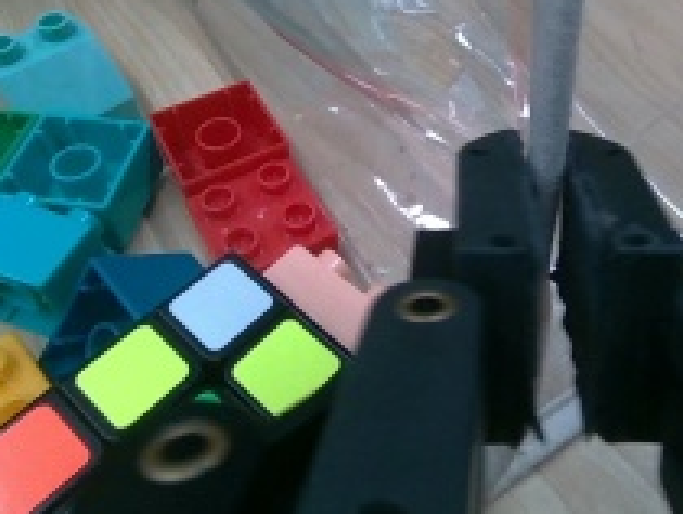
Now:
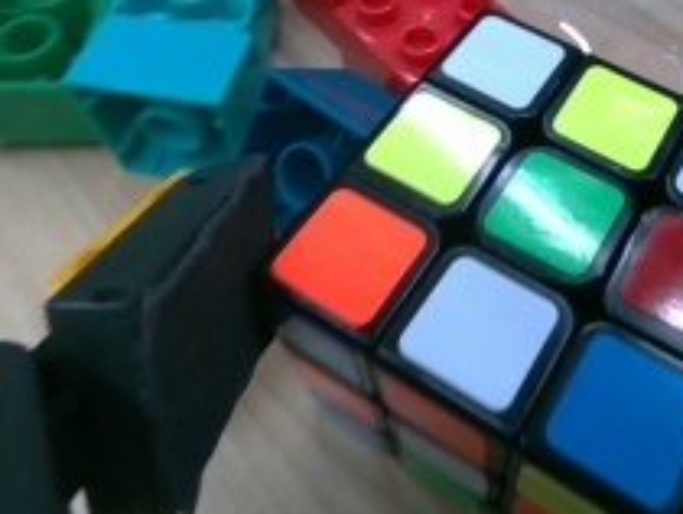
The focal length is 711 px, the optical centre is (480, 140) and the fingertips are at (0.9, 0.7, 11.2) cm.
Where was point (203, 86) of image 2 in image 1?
[33, 269]
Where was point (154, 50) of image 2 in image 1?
[3, 233]
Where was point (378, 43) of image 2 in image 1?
[209, 236]
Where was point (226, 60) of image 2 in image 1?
[60, 247]
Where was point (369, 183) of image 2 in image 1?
[68, 402]
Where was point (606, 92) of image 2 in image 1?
[287, 344]
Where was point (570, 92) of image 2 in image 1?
[260, 341]
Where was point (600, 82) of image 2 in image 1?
[287, 335]
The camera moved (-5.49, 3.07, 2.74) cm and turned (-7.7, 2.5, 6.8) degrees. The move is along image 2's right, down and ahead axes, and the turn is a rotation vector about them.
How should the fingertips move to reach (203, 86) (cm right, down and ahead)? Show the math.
Same point in image 1: (33, 269)
Lens distortion: small
With the camera's turn undone = (33, 269) rotated by (7.7, -2.5, -6.8) degrees = (11, 228)
Shift in x = 11 − 203 = -192 px
Pixels from centre = 11 − 480 = -469 px
Depth = (focal length × move right − pixels from centre × move ahead) ÷ shift = (711 × (-5.49) − (-469) × 2.74) ÷ (-192) = (-3903.39 − (-1285.06)) ÷ (-192) = -2618.33 ÷ (-192) = 13.6 cm
Right of the camera = (x − centre x) × depth ÷ focal length = (203 − 480) × 13.6 ÷ 711 = -5.3 cm
Down from the camera = (y − centre y) × depth ÷ focal length = (86 − 140) × 13.6 ÷ 711 = -1.0 cm
Offset = (right, down, depth) − fingertips = (-5.3, -1.0, 13.6) − (0.9, 0.7, 11.2) = (-6.2, -1.7, 2.4) cm
If I closed now, would that point be between the fingertips? no
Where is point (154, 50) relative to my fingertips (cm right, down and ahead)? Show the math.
Same point in image 1: (3, 233)
Lens distortion: small
With the camera's turn undone = (3, 233) rotated by (7.7, -2.5, -6.8) degrees = (-27, 197)
Shift in x = -27 − 154 = -181 px
Pixels from centre = -27 − 480 = -507 px
Depth = (focal length × move right − pixels from centre × move ahead) ÷ shift = (711 × (-5.49) − (-507) × 2.74) ÷ (-181) = (-3903.39 − (-1389.18)) ÷ (-181) = -2514.21 ÷ (-181) = 13.9 cm
Right of the camera = (x − centre x) × depth ÷ focal length = (154 − 480) × 13.9 ÷ 711 = -6.4 cm
Down from the camera = (y − centre y) × depth ÷ focal length = (50 − 140) × 13.9 ÷ 711 = -1.8 cm
Offset = (right, down, depth) − fingertips = (-6.4, -1.8, 13.9) − (0.9, 0.7, 11.2) = (-7.3, -2.5, 2.7) cm
If I closed now, would that point be between the fingertips? no
